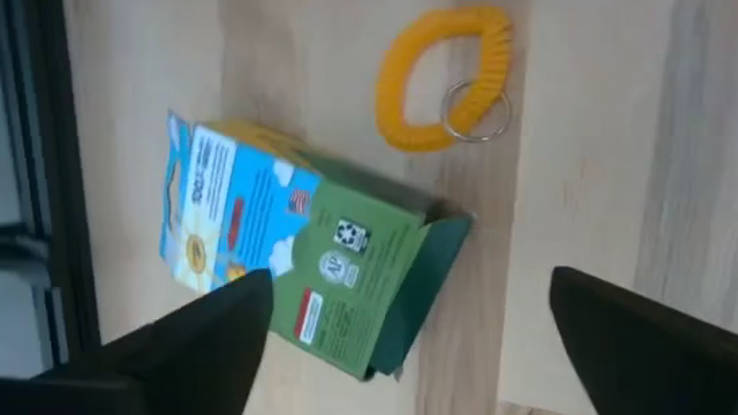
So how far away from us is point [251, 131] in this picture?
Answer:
19.0cm.
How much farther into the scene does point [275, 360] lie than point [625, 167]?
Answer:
Something like 7.4cm.
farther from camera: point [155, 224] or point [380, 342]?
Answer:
Point [155, 224] is more distant.
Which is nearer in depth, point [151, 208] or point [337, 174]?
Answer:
I'd say point [337, 174].
